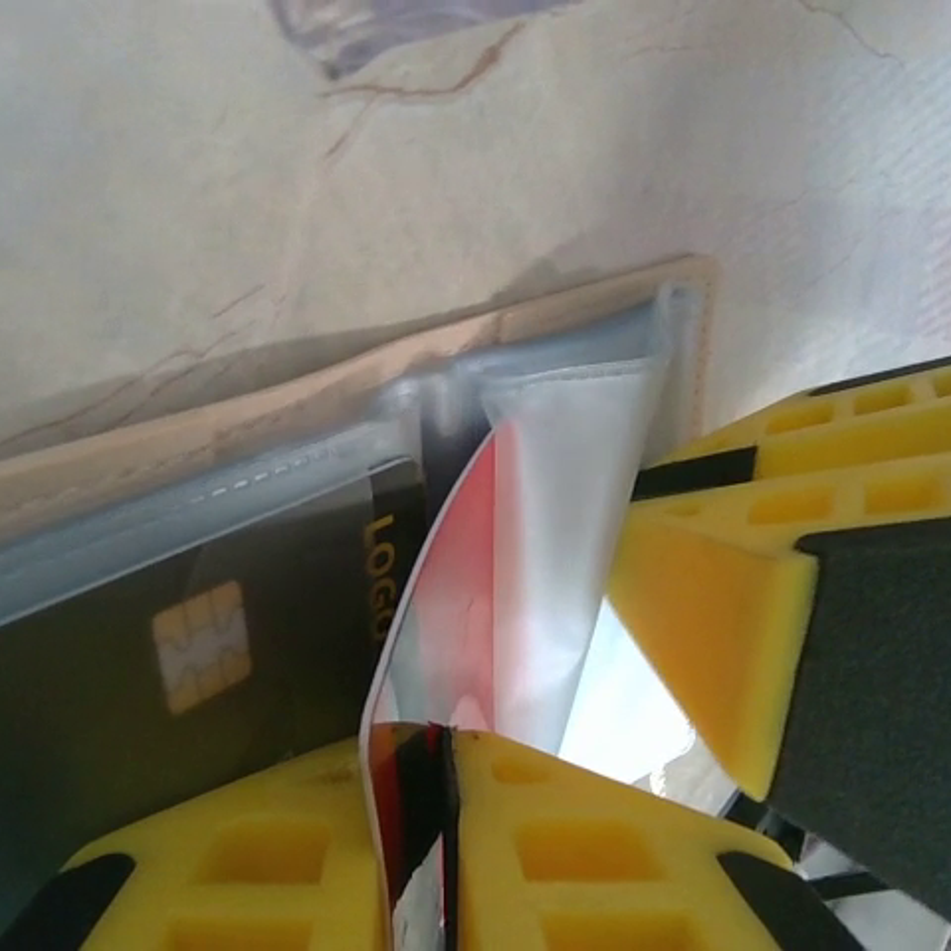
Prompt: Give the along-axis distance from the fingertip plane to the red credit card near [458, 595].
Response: about 1.3 cm

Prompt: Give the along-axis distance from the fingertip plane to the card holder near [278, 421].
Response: about 0.6 cm

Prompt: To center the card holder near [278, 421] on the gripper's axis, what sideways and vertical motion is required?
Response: 1.5 cm to the left, then 4.3 cm up

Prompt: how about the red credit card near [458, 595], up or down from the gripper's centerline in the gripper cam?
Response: up

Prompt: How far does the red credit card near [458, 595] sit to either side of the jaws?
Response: 0.4 cm to the right

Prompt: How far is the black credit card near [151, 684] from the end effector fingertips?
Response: about 3.5 cm

